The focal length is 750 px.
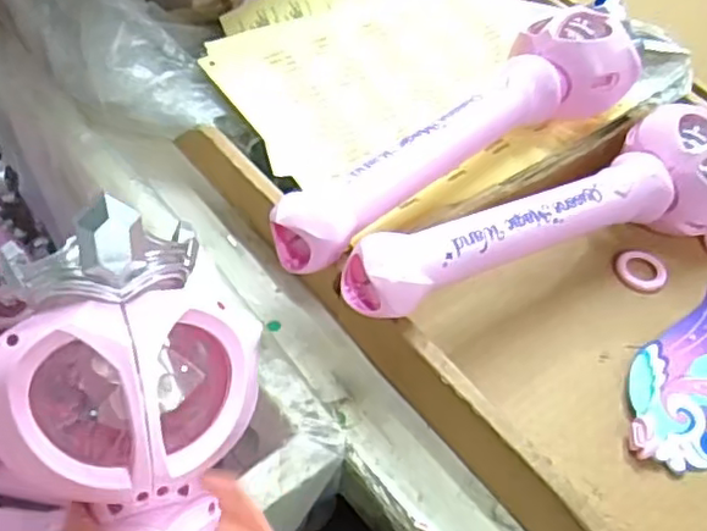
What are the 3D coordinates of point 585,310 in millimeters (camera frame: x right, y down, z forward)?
(167, 33, 542)

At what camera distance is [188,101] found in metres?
0.560

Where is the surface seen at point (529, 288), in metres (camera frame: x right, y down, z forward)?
(0.128, 0.017, 0.547)

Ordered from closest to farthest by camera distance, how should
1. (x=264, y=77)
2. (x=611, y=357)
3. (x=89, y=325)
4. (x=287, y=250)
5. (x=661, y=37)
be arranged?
1. (x=89, y=325)
2. (x=287, y=250)
3. (x=611, y=357)
4. (x=264, y=77)
5. (x=661, y=37)

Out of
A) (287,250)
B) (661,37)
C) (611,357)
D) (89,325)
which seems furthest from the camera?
(661,37)

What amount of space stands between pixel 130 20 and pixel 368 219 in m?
0.257

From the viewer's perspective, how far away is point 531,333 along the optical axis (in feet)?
1.727

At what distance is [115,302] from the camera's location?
263 mm

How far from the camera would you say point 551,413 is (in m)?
0.484

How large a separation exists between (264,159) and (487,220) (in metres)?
0.175

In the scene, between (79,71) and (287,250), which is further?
(79,71)

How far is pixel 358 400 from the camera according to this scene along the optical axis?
1.582ft

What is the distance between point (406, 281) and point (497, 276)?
0.142m

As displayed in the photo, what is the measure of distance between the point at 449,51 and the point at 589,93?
5.32 inches

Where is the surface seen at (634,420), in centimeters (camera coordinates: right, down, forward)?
(17.7, 9.8, 47.4)

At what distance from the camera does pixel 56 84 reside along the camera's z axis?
0.578 metres

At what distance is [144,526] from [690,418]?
0.370 metres

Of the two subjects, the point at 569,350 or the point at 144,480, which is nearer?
the point at 144,480

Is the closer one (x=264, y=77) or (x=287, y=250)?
(x=287, y=250)

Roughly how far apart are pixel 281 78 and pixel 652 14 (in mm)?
478

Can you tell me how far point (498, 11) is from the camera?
695mm

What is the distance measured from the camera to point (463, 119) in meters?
0.525

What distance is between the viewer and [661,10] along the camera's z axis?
0.830 meters
